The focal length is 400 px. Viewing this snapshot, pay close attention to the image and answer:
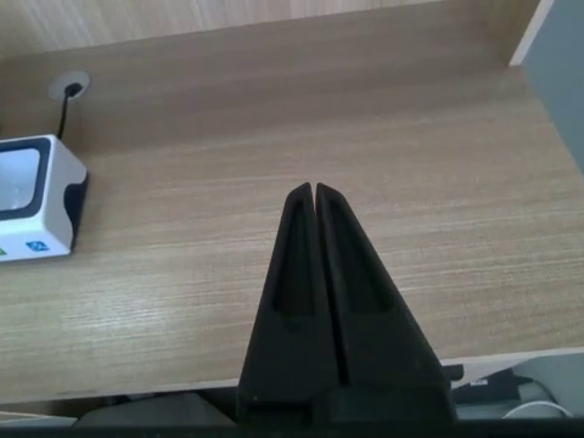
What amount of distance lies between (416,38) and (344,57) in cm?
10.0

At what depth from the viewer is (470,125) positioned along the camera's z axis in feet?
1.474

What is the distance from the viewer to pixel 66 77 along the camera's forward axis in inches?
20.29

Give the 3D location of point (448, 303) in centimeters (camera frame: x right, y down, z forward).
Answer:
(13.7, 7.5, 35.5)

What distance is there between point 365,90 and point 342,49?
0.079 meters

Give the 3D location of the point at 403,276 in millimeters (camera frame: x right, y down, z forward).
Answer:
(102, 53, 368)

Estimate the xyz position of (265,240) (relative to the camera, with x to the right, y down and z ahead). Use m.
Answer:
(-0.026, 0.021, 0.392)

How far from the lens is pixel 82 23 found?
558 millimetres

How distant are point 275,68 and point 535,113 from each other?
0.308 metres

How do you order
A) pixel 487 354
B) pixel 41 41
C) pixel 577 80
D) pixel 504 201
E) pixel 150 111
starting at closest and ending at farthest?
pixel 487 354, pixel 504 201, pixel 150 111, pixel 41 41, pixel 577 80

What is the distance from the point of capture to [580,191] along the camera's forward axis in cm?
40.3

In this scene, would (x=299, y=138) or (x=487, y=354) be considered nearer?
(x=487, y=354)

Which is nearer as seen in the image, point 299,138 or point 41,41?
point 299,138

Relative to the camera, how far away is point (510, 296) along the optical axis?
0.355m

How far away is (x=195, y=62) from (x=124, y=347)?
0.362m

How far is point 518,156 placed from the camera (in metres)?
0.427

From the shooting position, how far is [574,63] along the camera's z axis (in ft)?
4.775

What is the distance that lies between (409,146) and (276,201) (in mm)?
159

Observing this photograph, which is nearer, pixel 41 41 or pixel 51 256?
pixel 51 256

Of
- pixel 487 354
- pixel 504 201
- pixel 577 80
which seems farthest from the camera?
pixel 577 80

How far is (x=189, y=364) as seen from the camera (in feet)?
1.115

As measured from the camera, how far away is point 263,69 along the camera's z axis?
19.88 inches

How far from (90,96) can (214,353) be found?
0.365 m
